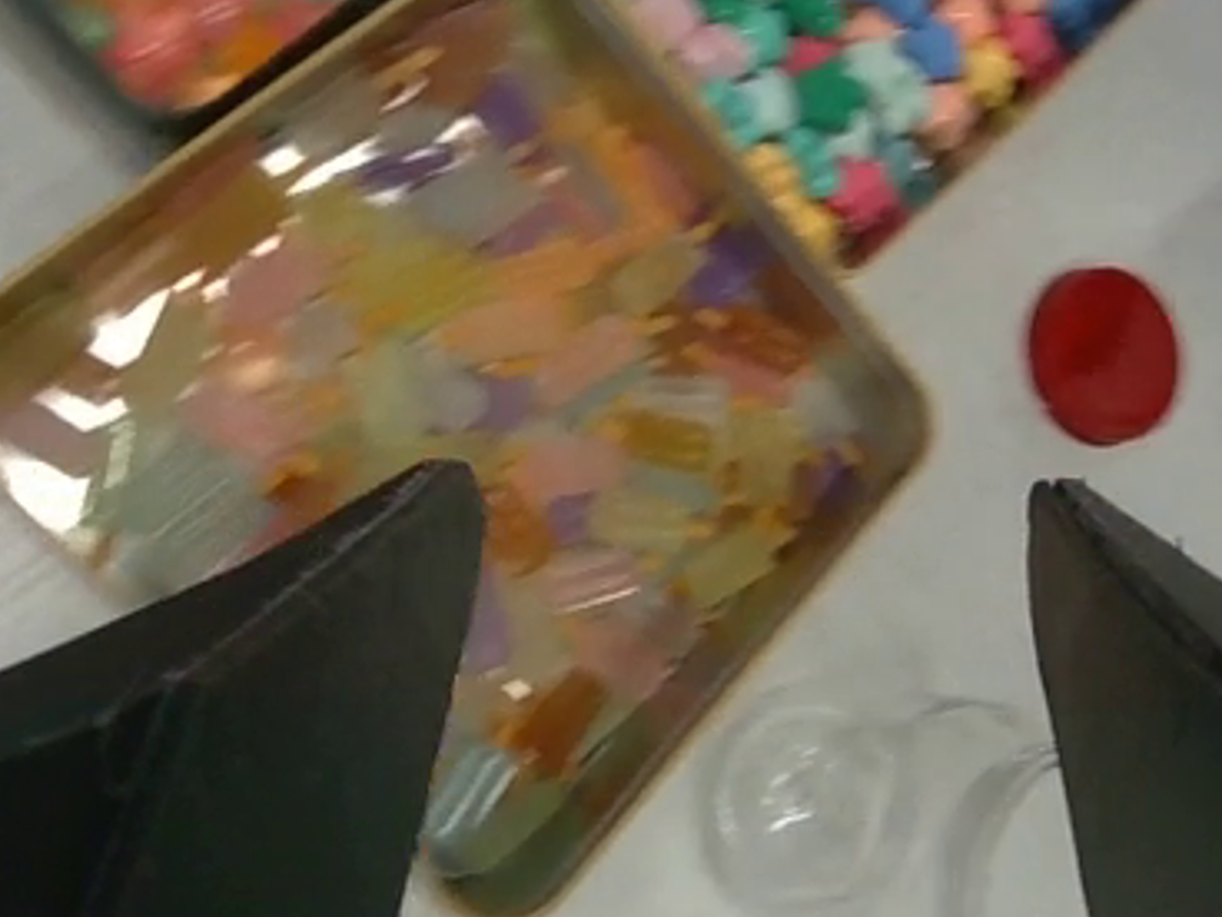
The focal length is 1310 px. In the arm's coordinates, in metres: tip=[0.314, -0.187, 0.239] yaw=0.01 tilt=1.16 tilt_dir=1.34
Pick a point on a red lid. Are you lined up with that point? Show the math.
Red lid: pixel (1107, 360)
Spot straight below the gripper: (368, 571)
Error right in the picture ≈ 0.244 m
Error up in the picture ≈ 0.082 m
Picture right, in the arm's axes = (cos(yaw), sin(yaw)) = (cos(0.01), sin(0.01)) = (1.000, 0.010)
Picture up, in the arm's axes = (-sin(yaw), cos(yaw)) = (-0.010, 1.000)
Move = error right × picture right + error up × picture up = 0.244 × (1.000, 0.010) + 0.082 × (-0.010, 1.000) = (0.243, 0.084) m
New position = tip + move = (0.314, -0.187) + (0.243, 0.084) = (0.557, -0.103) m
Length of the move = √(0.243² + 0.084²) = 0.257 m
Lined up (within 0.02 m)? 0.257 ≥ 0.02, so no
